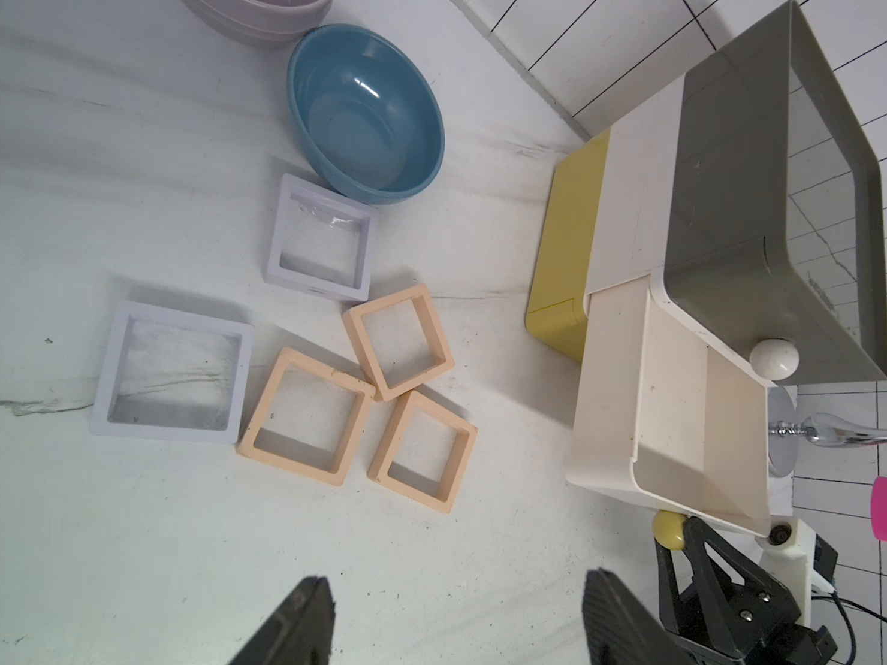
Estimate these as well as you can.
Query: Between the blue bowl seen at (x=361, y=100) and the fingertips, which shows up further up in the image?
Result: the blue bowl seen at (x=361, y=100)
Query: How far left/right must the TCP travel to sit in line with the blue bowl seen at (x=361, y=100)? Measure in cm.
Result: 6.6 cm left
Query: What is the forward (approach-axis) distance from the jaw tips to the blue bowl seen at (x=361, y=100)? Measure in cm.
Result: 31.0 cm
